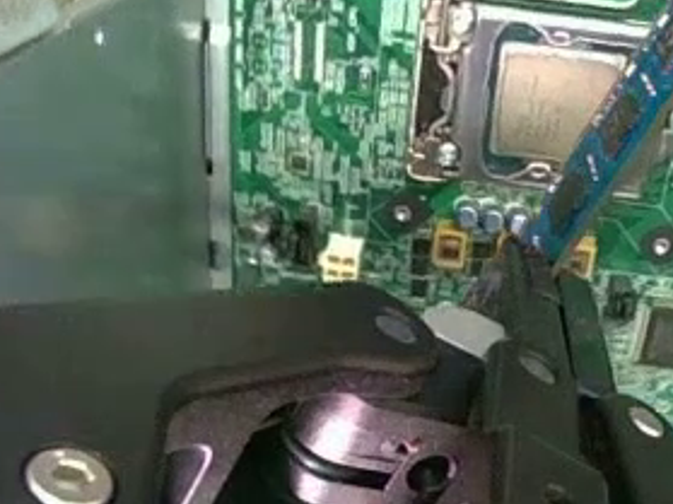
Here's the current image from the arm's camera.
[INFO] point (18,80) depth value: 16.8 cm
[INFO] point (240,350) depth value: 10.0 cm
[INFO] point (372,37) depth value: 25.9 cm
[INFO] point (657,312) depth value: 27.6 cm
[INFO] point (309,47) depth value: 26.3 cm
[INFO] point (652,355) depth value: 28.2 cm
